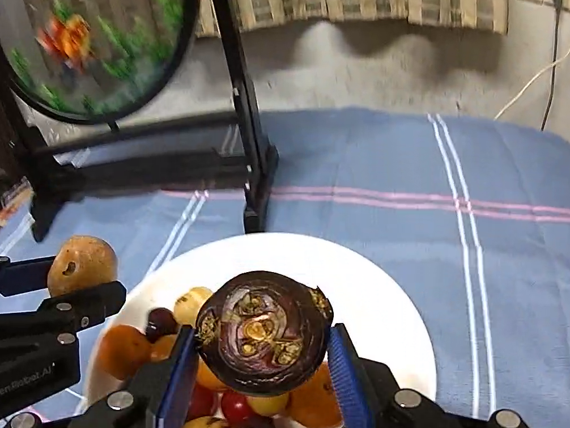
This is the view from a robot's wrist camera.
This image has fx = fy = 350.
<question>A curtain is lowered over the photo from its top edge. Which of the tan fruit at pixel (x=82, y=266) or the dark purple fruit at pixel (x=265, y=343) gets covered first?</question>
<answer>the tan fruit</answer>
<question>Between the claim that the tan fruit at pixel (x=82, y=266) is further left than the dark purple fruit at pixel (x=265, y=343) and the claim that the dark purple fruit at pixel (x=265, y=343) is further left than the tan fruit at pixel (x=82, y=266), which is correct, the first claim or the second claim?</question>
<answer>the first claim</answer>
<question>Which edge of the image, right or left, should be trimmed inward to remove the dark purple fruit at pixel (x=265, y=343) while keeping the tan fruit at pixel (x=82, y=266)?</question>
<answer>right</answer>
